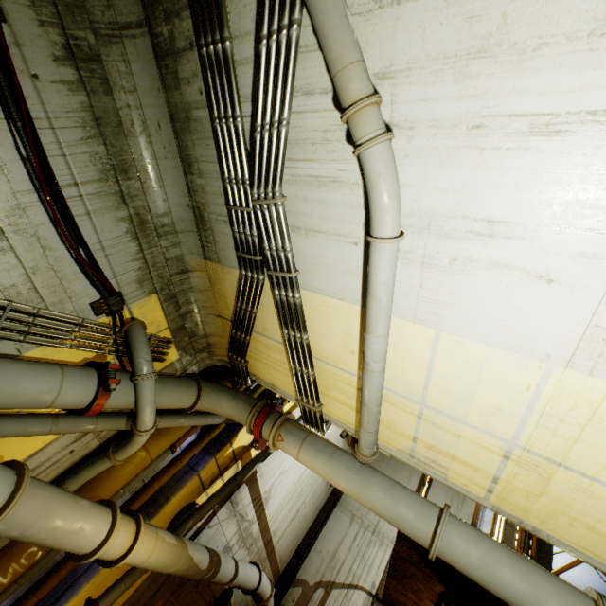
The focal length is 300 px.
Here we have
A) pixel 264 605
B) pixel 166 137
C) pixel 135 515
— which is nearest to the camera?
pixel 166 137

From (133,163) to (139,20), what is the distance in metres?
1.49

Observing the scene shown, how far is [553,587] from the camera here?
10.1 feet

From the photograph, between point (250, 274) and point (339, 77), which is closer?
point (339, 77)

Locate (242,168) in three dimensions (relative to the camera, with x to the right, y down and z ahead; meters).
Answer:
(-0.65, -1.46, 3.28)

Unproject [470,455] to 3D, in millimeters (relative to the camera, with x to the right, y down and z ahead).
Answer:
(1852, 1694, 3357)

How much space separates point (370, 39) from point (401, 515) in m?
4.89

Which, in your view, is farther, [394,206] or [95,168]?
[95,168]

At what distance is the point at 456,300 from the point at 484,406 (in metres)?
1.17

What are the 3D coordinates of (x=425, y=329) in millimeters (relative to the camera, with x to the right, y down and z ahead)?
(1202, 255, 2971)

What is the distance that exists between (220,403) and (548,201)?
16.6 ft

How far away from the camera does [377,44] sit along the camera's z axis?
216 centimetres

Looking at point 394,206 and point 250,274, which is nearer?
point 394,206

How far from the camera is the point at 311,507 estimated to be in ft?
43.6

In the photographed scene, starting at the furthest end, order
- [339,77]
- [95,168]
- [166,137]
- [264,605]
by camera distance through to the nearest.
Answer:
[264,605] → [166,137] → [95,168] → [339,77]

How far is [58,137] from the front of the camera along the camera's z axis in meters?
3.29

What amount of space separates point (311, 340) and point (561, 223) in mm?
2828

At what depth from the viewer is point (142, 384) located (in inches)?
156

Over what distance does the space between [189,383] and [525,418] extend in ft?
14.5

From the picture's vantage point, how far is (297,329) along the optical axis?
12.9 feet

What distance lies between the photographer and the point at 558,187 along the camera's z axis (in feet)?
6.35

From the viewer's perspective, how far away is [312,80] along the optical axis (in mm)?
2541

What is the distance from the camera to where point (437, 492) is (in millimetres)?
14883
